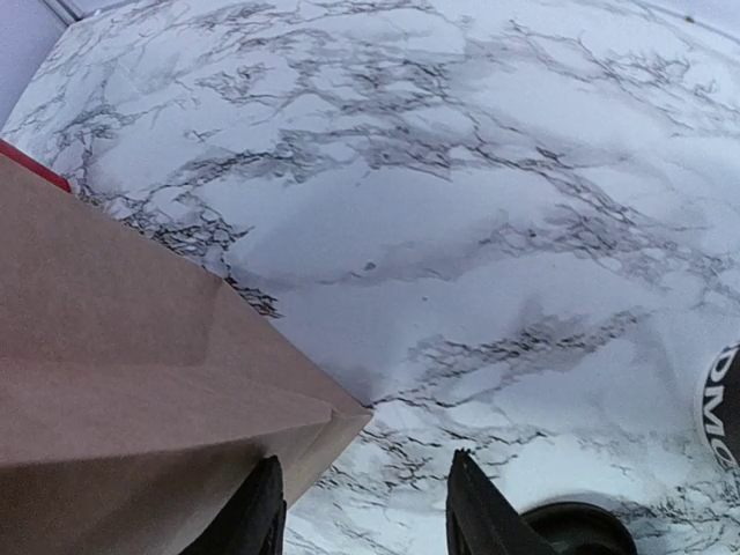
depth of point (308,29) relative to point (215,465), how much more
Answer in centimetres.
About 19.6 cm
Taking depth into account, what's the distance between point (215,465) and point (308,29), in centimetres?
About 31.3 cm
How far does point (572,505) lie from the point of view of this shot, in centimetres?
About 15.0 cm
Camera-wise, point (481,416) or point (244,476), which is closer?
Point (244,476)
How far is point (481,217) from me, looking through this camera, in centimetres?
About 20.5 cm
